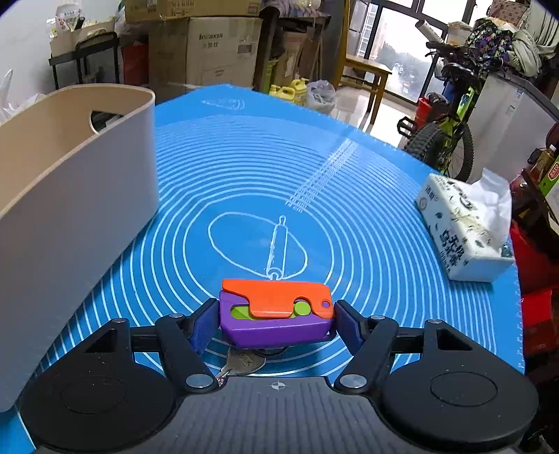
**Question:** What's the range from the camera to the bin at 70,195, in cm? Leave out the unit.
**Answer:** 11.4

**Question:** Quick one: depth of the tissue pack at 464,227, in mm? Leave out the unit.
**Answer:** 229

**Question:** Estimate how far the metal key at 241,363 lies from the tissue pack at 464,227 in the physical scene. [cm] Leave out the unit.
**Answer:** 25.4

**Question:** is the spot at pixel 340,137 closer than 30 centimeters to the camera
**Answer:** No.

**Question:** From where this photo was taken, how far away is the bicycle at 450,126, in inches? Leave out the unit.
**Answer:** 26.2

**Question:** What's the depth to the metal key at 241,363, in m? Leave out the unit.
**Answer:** 0.167

